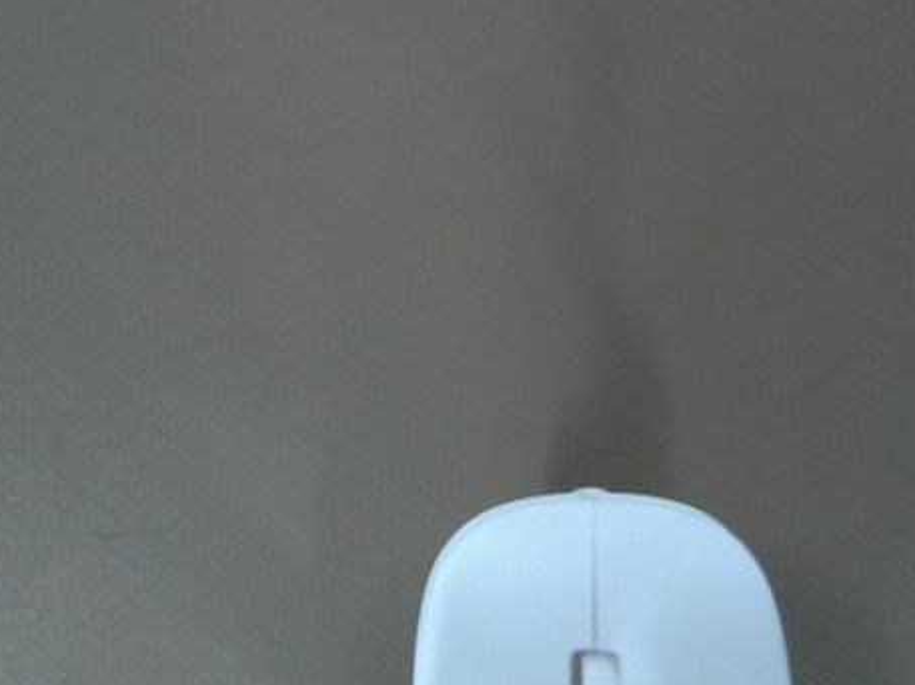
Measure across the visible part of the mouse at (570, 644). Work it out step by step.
Real size ≈ 4.8 cm
Edges: (415, 644), (785, 644)
Size in pixels = 785 - 415 = 370 px
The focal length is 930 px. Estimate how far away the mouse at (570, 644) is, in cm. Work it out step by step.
Distance from the camera = focal length · real size / size in pixels = 930 · 4.8 / 370 = 12.1 cm
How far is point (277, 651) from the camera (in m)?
0.17
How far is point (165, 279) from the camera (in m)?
0.17
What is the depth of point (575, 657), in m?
0.12
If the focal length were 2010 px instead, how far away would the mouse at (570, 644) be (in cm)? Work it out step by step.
Distance from the camera = focal length · real size / size in pixels = 2010 · 4.8 / 370 = 26.1 cm
